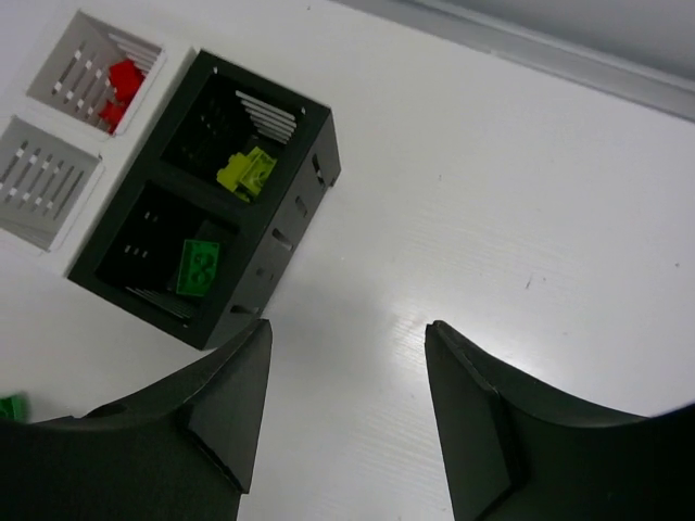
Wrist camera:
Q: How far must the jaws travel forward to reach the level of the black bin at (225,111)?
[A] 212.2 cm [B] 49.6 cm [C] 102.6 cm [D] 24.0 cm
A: [D] 24.0 cm
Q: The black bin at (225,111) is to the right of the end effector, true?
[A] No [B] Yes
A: [A] No
